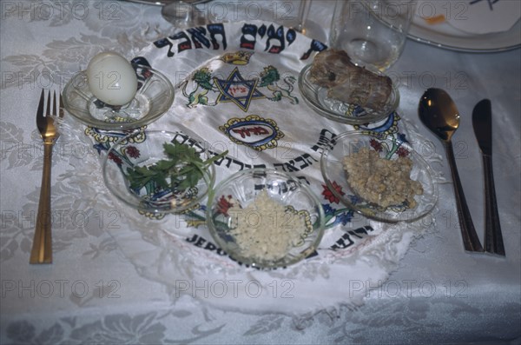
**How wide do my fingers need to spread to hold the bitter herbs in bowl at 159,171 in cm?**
10.2 centimetres

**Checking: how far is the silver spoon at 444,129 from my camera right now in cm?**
73.2 centimetres

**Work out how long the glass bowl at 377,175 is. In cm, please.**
12.1 centimetres

